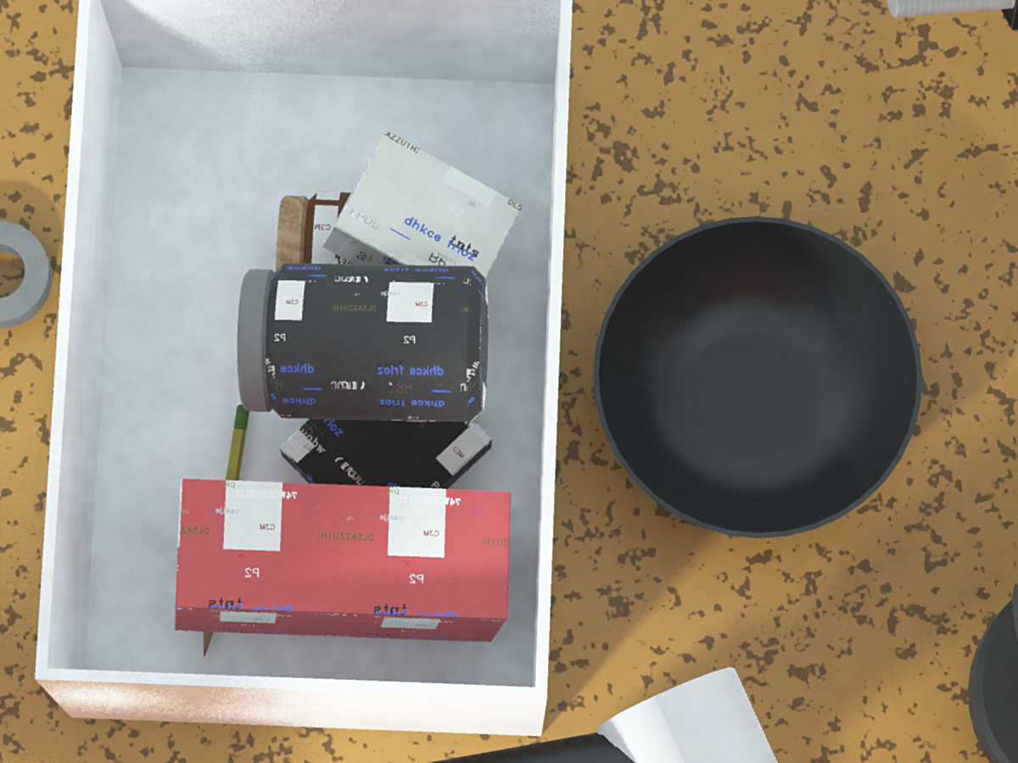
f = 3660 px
How long would a straight line from the jar at (364, 342) to the bowl at (757, 377) be, in m?
0.28 m
is the camera less than 4 m away from the bowl at (757, 377)
Yep
Q: distance between the box at (420, 213) and the spot at (681, 421), in m?
0.20 m
Between the spot at (223, 19) and the spot at (831, 253), what's the distance, in m?
0.36 m
How far from the camera would you say the jar at (364, 342) is, in m?
1.89 m
The spot at (192, 564) is how far from the spot at (893, 697), in m?
0.41 m
